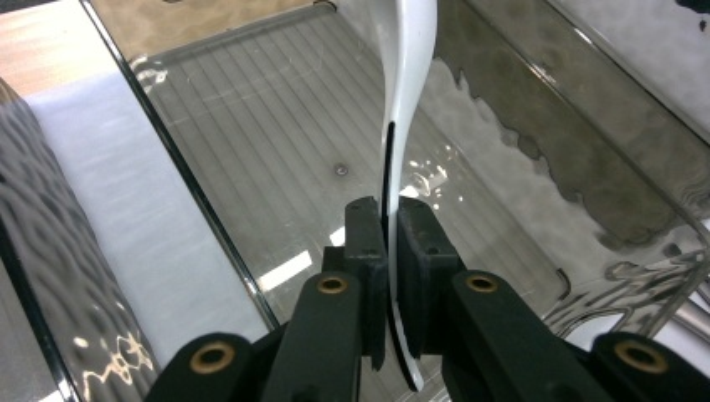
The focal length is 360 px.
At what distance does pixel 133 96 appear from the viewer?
21.1 cm

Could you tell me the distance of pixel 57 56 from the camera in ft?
0.707

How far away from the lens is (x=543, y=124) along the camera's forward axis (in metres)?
0.171

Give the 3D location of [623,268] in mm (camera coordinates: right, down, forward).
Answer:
(128, 32, 171)

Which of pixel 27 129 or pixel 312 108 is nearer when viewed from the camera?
pixel 27 129

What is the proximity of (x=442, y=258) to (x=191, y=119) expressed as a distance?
0.601 feet

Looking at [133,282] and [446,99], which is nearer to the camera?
[133,282]

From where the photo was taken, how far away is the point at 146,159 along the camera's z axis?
195 millimetres

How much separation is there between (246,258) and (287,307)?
3.1 cm

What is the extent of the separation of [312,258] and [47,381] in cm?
11.8

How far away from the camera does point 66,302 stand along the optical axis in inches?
4.27

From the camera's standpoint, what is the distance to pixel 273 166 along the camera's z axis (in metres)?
0.203

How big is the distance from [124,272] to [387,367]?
0.428ft

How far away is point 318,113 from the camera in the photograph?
0.224 metres

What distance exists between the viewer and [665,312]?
117 millimetres

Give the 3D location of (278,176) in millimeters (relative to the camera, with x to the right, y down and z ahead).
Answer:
(-42, -14, 201)

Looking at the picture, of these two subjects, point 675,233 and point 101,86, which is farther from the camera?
point 101,86

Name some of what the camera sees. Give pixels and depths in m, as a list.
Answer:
- white spoon (407, 76): 0.094 m
